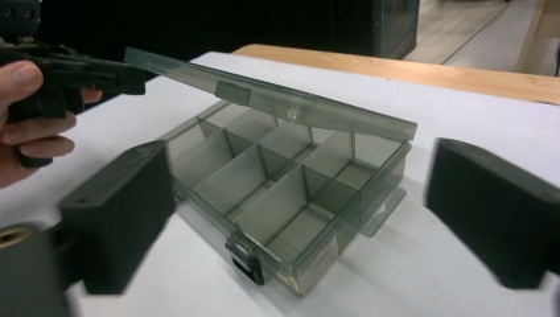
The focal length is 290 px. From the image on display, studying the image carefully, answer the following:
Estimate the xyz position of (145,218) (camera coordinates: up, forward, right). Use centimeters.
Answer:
(-1.5, 7.2, -3.4)

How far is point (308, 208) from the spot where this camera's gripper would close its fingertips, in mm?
117

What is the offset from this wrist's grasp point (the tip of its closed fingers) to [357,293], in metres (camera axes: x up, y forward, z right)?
(-0.074, 0.057, 0.037)

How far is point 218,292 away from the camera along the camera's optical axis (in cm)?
18.6

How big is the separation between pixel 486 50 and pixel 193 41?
6.025 feet

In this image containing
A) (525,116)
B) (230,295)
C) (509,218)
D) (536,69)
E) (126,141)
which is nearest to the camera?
(509,218)

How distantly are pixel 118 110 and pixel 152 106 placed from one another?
67 mm

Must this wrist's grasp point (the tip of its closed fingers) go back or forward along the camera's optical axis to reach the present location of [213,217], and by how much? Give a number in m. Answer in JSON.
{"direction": "forward", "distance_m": 0.077}

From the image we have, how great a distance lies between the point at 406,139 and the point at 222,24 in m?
1.13

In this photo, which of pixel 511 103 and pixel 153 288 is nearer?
pixel 153 288

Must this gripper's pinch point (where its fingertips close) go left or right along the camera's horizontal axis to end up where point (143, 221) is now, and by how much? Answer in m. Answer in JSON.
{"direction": "left", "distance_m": 0.043}

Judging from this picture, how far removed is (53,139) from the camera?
0.27 metres

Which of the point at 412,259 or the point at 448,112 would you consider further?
the point at 448,112

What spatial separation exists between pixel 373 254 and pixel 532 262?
0.427ft

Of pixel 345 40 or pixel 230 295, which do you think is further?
pixel 345 40

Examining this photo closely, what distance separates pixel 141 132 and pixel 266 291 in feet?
0.96

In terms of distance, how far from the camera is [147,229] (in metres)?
0.07

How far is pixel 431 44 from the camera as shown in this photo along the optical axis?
2.09 meters

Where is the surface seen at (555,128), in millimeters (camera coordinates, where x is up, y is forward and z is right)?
(25, 240, 232)

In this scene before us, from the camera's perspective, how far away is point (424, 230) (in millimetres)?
193

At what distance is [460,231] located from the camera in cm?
8.3

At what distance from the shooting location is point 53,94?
227 mm

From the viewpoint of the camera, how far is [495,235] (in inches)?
2.83

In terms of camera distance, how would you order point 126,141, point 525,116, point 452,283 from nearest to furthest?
1. point 452,283
2. point 525,116
3. point 126,141

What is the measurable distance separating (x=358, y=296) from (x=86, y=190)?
157mm

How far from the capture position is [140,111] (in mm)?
439

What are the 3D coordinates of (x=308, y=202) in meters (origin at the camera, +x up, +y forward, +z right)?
(-0.035, 0.225, 0.023)
